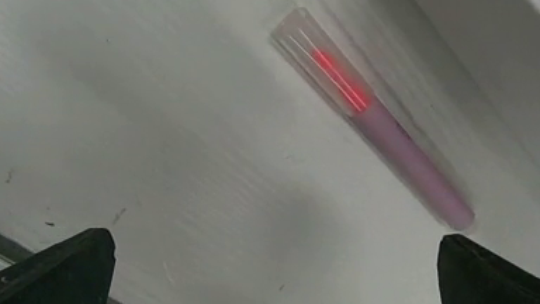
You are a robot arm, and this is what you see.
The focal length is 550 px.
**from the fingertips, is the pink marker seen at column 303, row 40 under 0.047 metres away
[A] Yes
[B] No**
B

